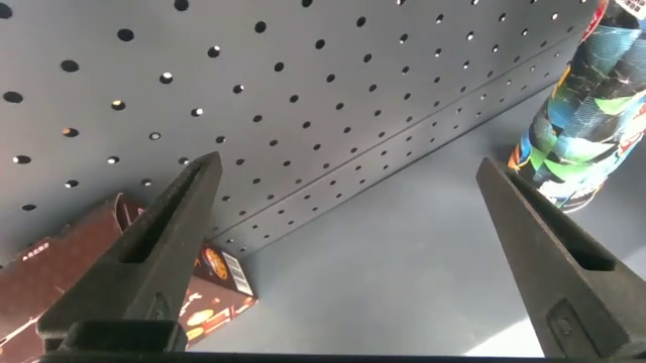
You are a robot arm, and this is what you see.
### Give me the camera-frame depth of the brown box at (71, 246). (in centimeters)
16.8 cm

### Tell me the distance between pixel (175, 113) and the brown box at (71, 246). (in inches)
3.4 in

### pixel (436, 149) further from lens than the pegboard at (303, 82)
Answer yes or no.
Yes

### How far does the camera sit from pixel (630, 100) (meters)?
0.163 m

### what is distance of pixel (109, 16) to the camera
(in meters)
0.124 m

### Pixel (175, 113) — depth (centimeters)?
16.7 cm

